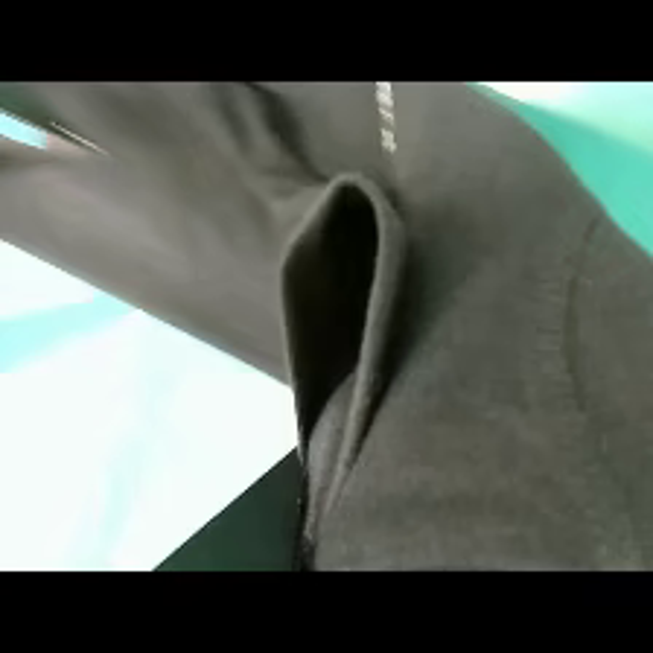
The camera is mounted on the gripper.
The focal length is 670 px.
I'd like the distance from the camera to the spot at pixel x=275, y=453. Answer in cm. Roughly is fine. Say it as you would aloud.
forty centimetres
